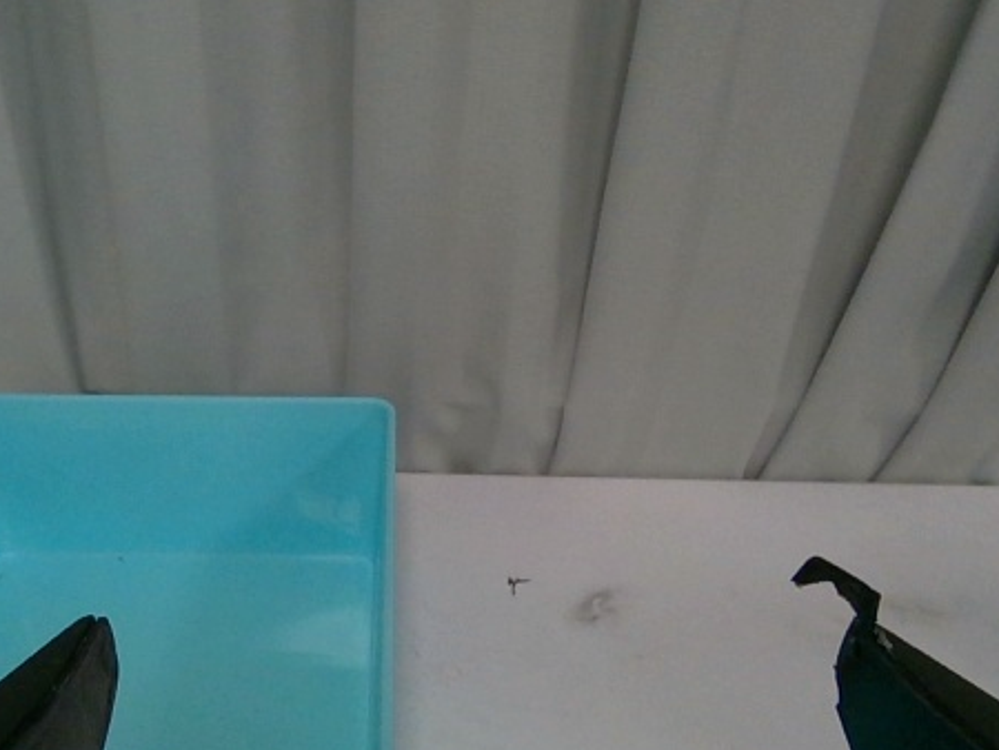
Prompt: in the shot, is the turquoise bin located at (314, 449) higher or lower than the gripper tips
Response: higher

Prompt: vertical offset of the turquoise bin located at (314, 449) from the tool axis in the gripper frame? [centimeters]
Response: down: 17.8

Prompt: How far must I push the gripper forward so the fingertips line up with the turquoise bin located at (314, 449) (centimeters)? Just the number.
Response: 33.8

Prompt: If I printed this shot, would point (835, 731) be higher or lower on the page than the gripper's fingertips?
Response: lower

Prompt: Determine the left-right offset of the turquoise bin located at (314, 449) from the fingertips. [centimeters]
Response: left: 4.4

